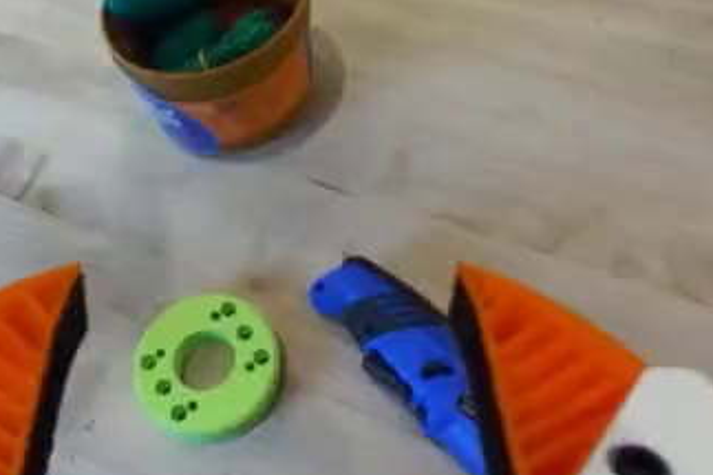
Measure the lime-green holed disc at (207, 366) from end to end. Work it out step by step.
True size ≈ 8.8 cm
Edge pixels: (207, 294), (207, 440)
Apparent size = 440 - 294 = 146 px
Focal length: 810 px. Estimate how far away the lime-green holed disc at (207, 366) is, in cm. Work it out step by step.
Distance = focal length × true size / apparent size = 810 × 8.8 / 146 = 48.8 cm
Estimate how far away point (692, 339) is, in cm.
44.5
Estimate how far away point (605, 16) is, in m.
0.57
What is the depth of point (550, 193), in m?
0.51
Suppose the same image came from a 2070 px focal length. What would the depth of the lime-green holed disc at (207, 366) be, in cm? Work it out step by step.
Distance = focal length × true size / apparent size = 2070 × 8.8 / 146 = 124.8 cm
